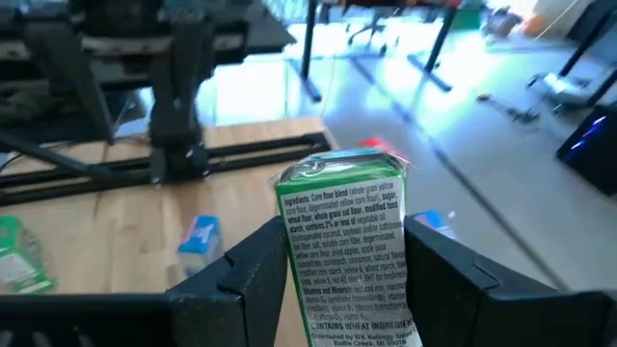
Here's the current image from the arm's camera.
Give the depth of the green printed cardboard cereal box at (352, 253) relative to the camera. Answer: 9.5 centimetres
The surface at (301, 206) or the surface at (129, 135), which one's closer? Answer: the surface at (301, 206)
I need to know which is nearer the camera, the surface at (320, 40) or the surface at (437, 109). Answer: the surface at (437, 109)
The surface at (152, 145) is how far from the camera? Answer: 63.4 centimetres
